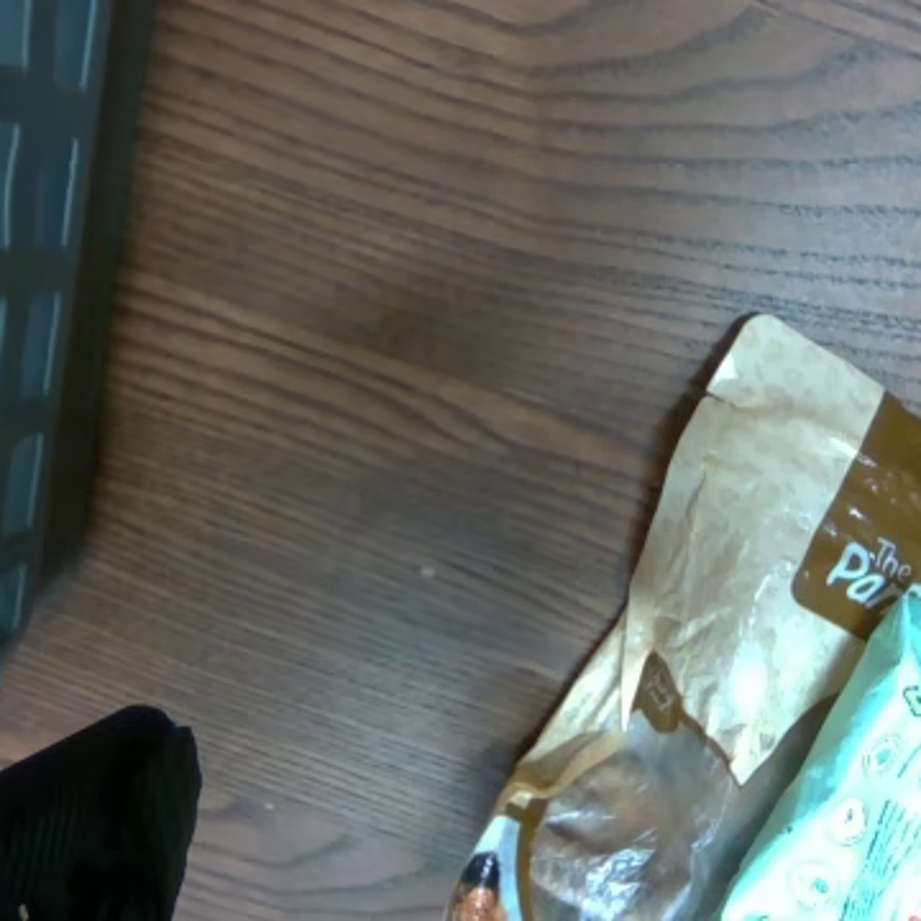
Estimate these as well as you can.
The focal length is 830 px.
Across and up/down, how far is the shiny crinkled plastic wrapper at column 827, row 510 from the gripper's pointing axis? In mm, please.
66 millimeters right; 36 millimeters down
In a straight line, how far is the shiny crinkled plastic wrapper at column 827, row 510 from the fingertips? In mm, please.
143 millimeters
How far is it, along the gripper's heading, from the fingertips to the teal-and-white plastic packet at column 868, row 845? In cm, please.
7.8 centimeters
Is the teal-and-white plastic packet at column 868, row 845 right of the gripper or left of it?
right
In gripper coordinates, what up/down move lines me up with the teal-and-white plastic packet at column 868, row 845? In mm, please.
111 millimeters down
